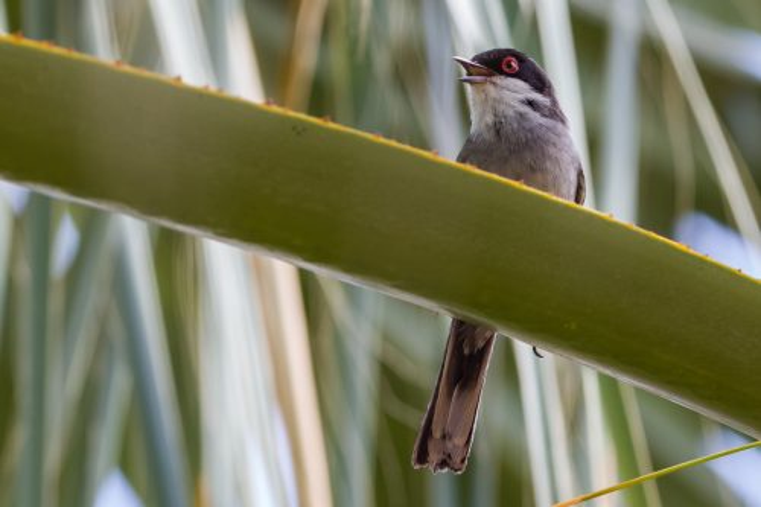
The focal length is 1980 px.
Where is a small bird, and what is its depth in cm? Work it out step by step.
Pixel: (525, 159)
Opposite edges: (443, 469), (528, 58)
Apparent span = √((528 - 443)² + (469 - 58)²) = 420 px
Actual span ≈ 13.0 cm
Depth = focal length · actual span / apparent span = 1980 · 13.0 / 420 = 61.3 cm
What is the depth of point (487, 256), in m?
0.352
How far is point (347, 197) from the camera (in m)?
0.349
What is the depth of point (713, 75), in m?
0.703
